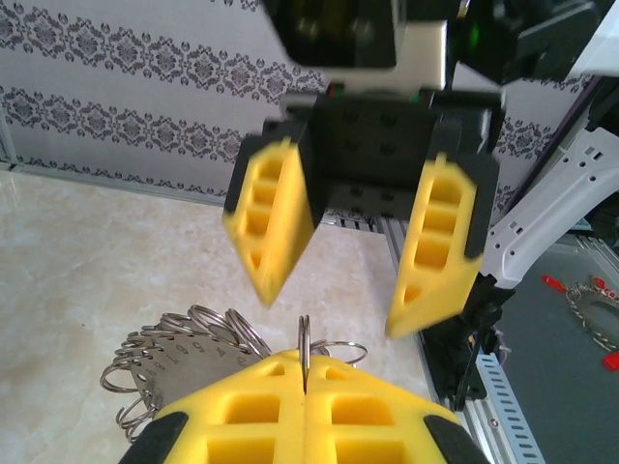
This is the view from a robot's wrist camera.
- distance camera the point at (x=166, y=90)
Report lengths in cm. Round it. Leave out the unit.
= 64
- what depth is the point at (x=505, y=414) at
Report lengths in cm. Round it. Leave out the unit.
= 50
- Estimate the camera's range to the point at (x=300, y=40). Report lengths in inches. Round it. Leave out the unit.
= 5
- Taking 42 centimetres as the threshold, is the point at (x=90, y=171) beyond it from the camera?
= Yes
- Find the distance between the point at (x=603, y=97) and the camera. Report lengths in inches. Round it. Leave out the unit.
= 15
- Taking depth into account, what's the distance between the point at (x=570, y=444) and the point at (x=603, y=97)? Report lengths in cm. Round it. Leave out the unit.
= 43
